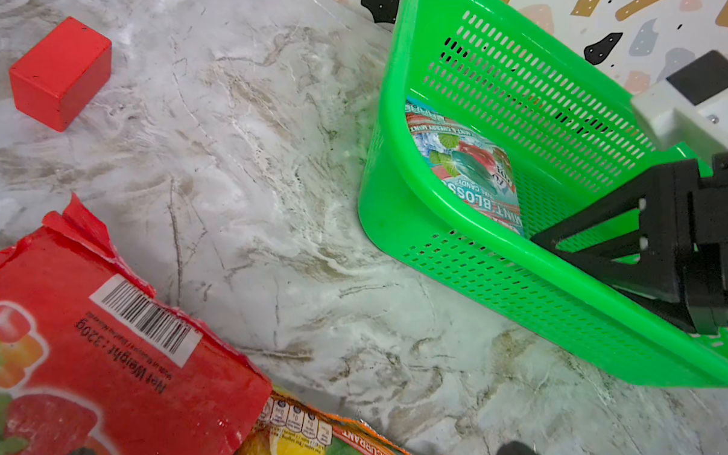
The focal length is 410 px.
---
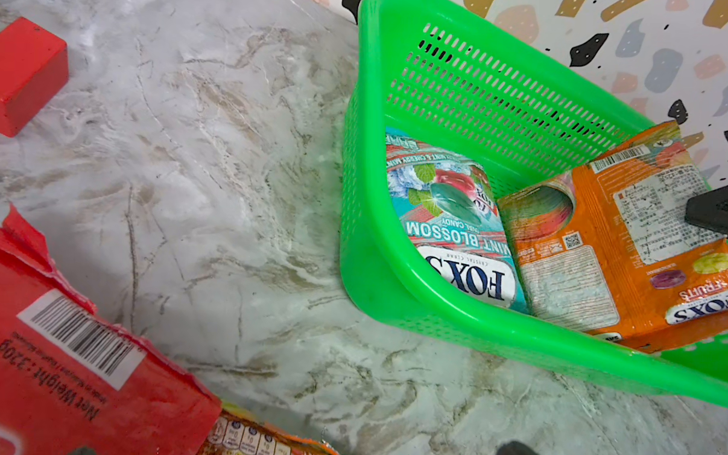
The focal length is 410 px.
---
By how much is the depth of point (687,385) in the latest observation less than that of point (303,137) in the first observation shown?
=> 70 millimeters
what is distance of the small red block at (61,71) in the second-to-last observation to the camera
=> 203 millimeters
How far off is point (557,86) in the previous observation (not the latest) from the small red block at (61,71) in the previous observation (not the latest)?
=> 406 millimeters
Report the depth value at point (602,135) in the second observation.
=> 441 millimeters
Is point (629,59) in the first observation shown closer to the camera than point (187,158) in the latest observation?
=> no
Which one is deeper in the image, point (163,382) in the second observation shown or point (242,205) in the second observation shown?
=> point (242,205) in the second observation shown
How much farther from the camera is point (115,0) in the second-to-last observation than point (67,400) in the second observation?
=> 154 millimeters
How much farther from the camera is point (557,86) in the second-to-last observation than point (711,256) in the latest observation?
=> 134 millimeters
